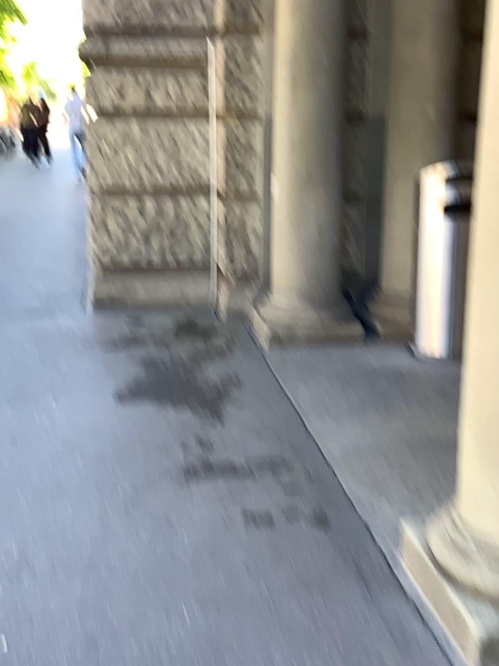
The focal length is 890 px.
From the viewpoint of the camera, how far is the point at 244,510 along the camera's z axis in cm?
314

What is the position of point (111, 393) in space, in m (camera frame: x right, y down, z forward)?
(-0.67, 0.29, 4.35)

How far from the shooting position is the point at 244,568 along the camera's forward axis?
108 inches

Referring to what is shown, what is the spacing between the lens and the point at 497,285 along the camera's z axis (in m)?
2.18

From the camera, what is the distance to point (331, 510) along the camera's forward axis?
3.13 m

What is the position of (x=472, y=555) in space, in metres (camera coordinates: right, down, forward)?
(0.59, 0.59, 2.36)

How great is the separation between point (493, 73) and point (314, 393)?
244 centimetres

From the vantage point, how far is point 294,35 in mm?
4792

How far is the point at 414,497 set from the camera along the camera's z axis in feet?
10.5

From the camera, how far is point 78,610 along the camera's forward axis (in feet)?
8.33

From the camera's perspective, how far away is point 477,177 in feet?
7.15

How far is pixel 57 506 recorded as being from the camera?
318cm

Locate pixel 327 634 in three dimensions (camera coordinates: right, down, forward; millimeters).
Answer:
(208, 799, 2399)
